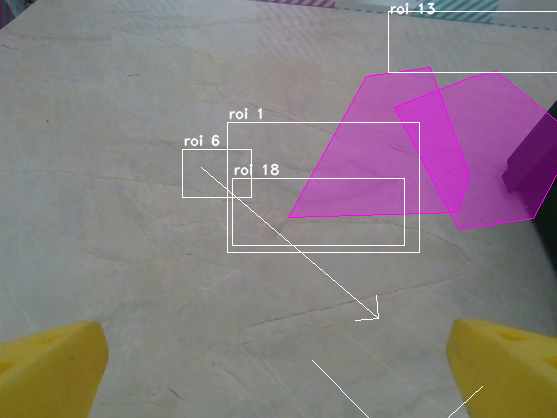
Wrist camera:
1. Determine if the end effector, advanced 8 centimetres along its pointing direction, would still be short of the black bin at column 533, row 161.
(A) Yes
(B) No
A
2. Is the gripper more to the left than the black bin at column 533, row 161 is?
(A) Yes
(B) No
A
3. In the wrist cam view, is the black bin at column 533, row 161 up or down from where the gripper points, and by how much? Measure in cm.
1.5 centimetres up.
